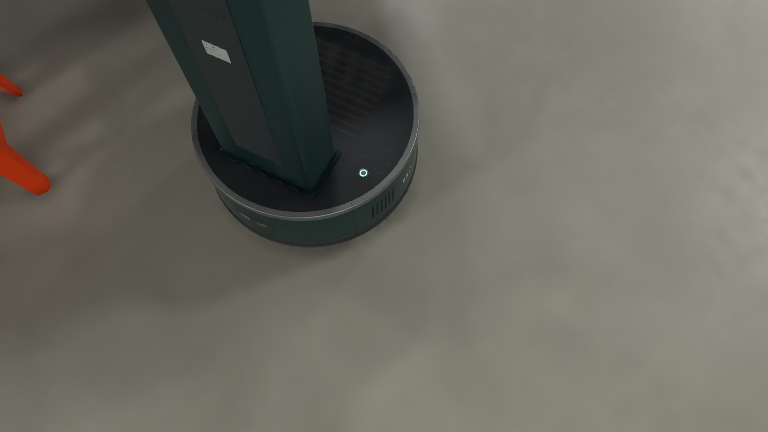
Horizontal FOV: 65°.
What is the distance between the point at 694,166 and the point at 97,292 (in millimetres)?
1579

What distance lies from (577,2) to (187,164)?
4.090ft

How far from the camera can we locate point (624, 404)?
137.9cm

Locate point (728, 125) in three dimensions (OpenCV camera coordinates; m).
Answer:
(0.951, -0.250, 1.660)

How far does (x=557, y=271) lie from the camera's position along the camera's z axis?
1.501m

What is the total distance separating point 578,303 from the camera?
57.86 inches

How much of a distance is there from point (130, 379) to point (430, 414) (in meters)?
0.703

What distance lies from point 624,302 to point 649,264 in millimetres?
124

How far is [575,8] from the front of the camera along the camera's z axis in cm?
181.9

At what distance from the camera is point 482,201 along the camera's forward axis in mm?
1575

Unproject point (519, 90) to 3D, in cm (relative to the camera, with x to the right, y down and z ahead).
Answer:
(38.5, -35.6, 170.7)

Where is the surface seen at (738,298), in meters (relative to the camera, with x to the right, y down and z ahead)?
(0.869, 0.202, 1.473)

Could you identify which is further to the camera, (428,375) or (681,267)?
(681,267)

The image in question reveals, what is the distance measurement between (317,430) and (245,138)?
671 millimetres

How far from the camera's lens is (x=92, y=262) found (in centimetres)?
151.6

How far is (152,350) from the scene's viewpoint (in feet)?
4.694

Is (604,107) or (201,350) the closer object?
(201,350)

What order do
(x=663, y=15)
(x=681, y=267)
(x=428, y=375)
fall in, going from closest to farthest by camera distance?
(x=428, y=375), (x=681, y=267), (x=663, y=15)

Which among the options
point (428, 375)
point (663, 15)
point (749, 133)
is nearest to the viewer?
point (428, 375)

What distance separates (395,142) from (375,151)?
2.00 inches

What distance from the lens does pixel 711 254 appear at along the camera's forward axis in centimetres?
151.6

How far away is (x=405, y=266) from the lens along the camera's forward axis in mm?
1508

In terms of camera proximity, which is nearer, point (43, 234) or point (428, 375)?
point (428, 375)
